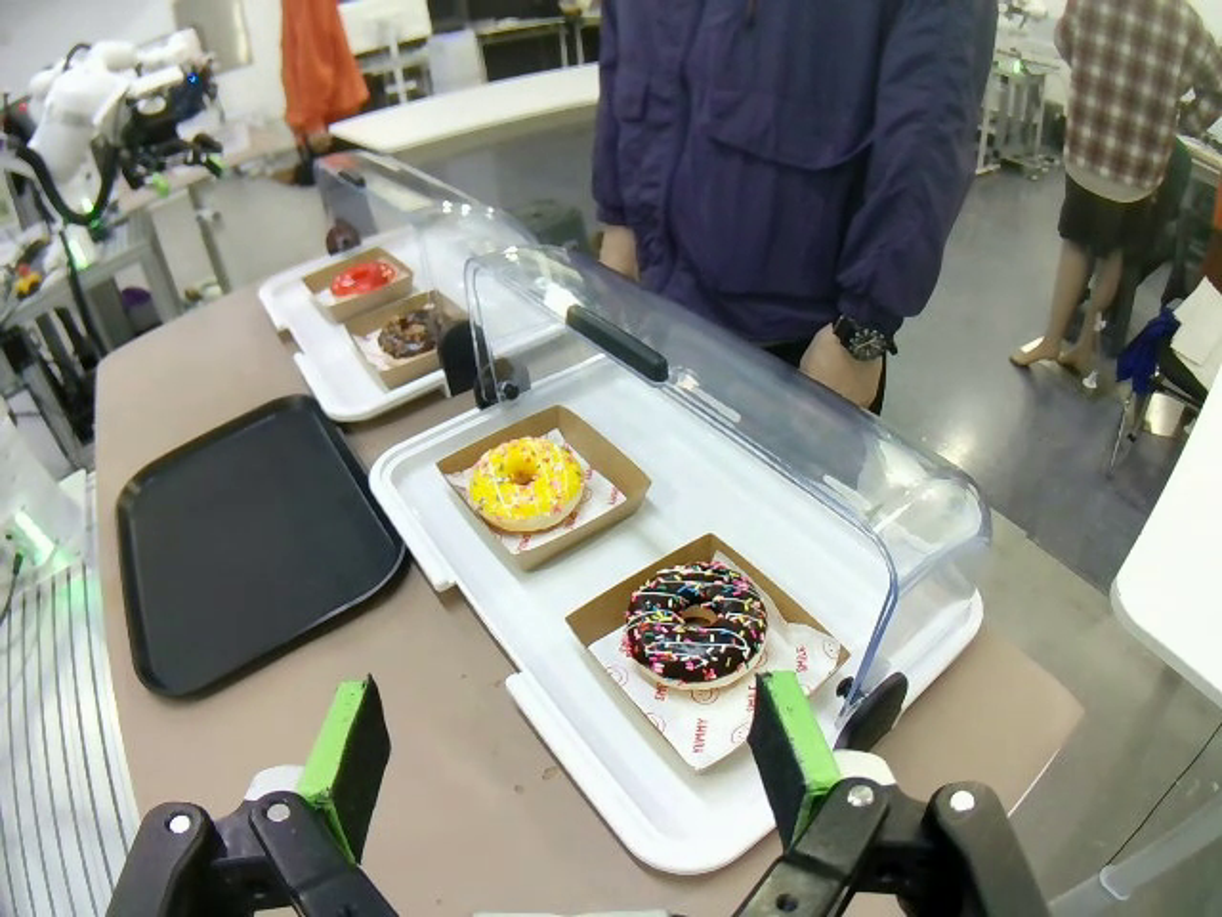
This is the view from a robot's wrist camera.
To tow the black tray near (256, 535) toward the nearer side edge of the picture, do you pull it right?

No

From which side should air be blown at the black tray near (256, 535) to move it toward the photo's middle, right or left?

Left

